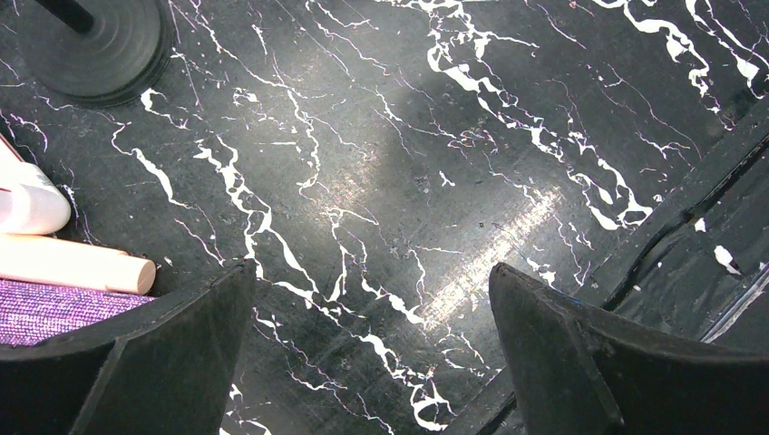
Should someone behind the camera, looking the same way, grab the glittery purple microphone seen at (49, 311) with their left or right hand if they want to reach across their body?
right
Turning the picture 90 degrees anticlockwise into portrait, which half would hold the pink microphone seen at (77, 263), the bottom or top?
bottom
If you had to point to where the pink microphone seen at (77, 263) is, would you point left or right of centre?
left
